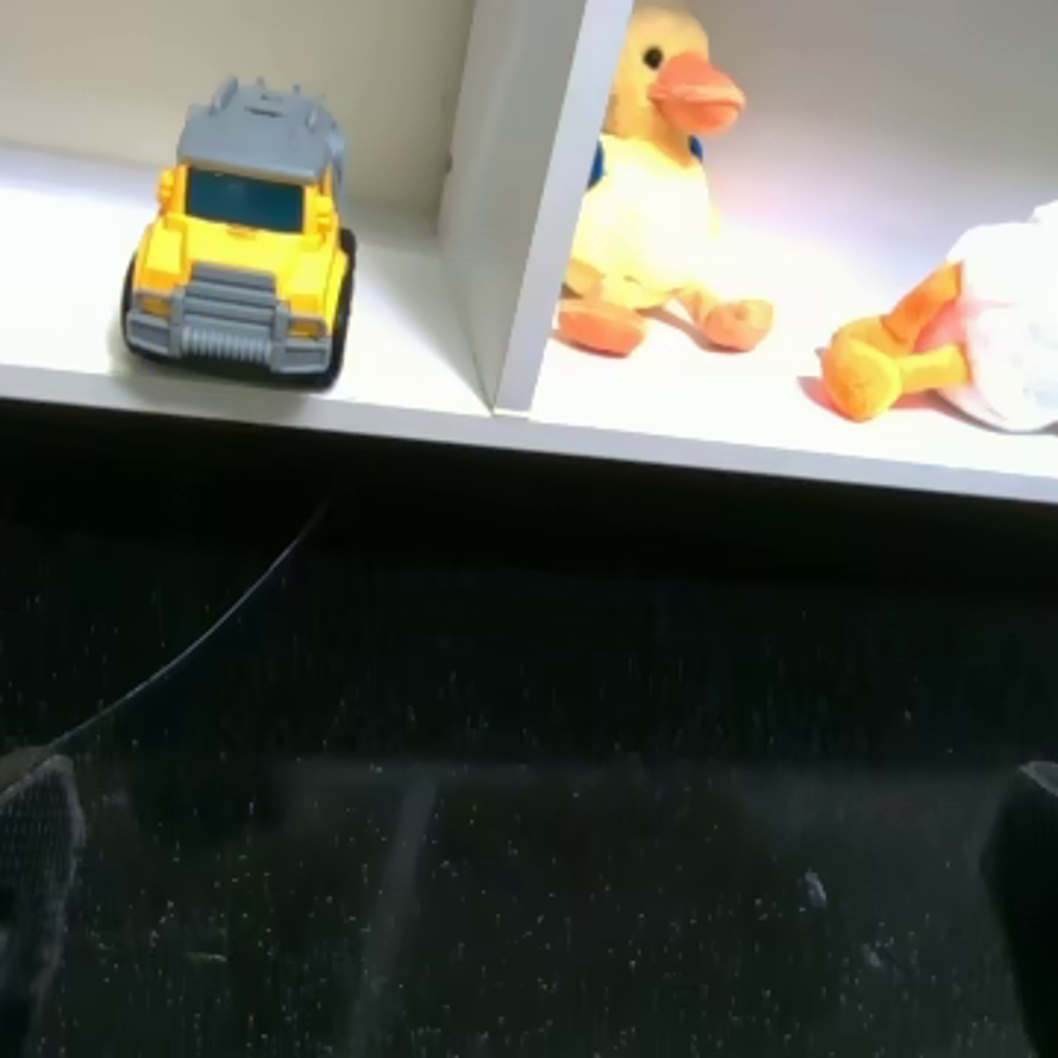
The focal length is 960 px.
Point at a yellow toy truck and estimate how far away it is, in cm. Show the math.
Location: (242, 239)
Edge pixels: (225, 371), (271, 93)
Span in pixels = √((271 − 225)² + (371 − 93)²) = 282 px
Physical span ≈ 8.2 cm
Depth = focal length × physical span / span in pixels = 960 × 8.2 / 282 = 27.9 cm
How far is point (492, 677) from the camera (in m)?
0.34
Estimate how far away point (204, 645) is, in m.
0.32
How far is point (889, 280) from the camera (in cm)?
46.1
